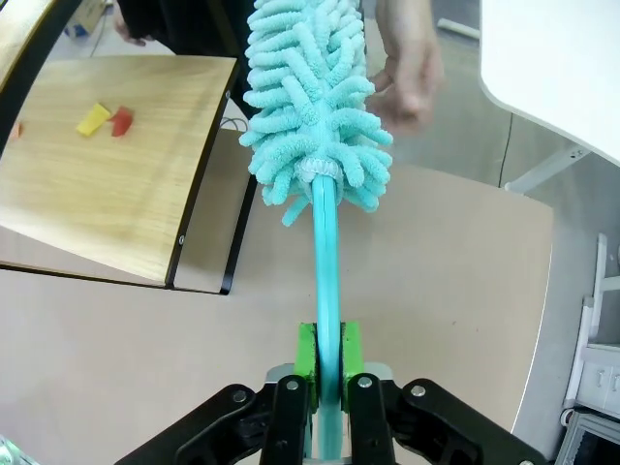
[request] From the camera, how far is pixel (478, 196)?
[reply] That's 0.41 metres.
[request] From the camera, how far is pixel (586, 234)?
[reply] That's 1.24 metres.
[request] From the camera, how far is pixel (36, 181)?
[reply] That's 0.27 metres.
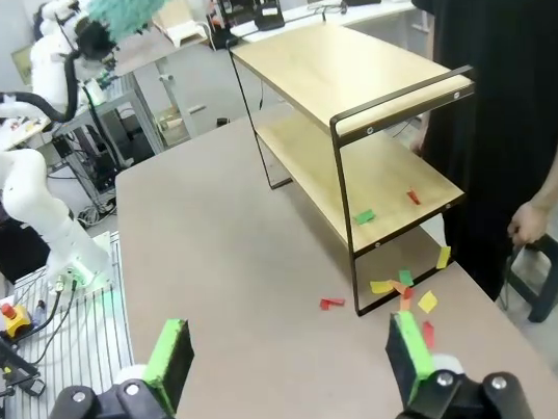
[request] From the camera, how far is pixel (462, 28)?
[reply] That's 0.59 metres.
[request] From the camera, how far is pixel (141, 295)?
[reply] That's 0.73 metres.
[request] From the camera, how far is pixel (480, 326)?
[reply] That's 0.52 metres.
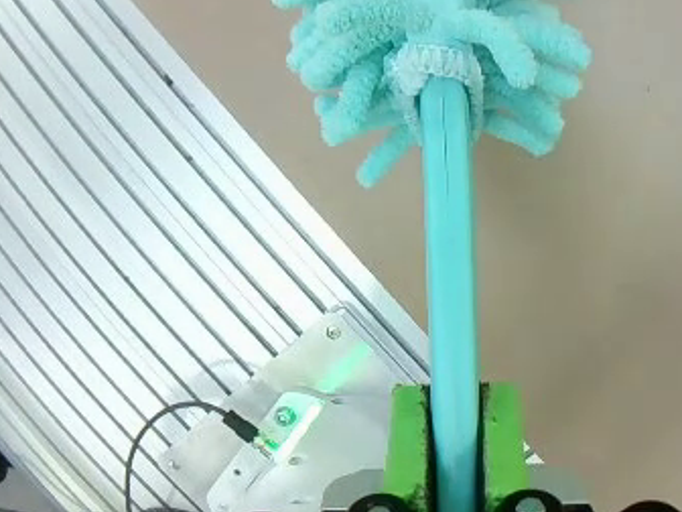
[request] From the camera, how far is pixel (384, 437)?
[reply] That's 0.54 metres.
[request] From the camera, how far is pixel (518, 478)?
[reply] That's 0.11 metres.
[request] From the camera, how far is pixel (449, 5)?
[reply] That's 0.13 metres.
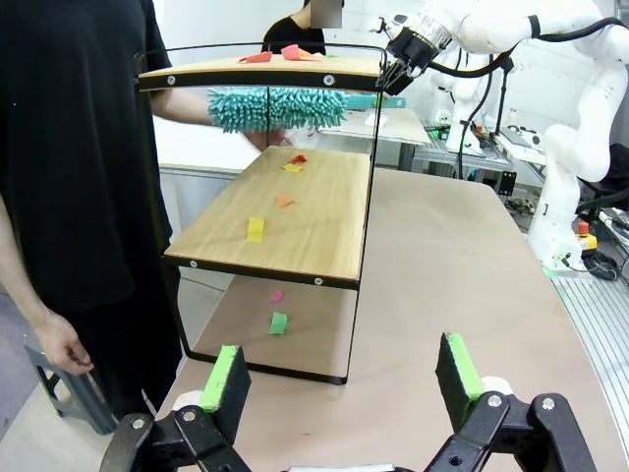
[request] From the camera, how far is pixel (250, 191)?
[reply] That's 0.48 metres.
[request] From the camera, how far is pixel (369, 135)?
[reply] That's 1.84 metres.
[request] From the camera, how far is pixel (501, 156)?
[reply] That's 1.84 metres.
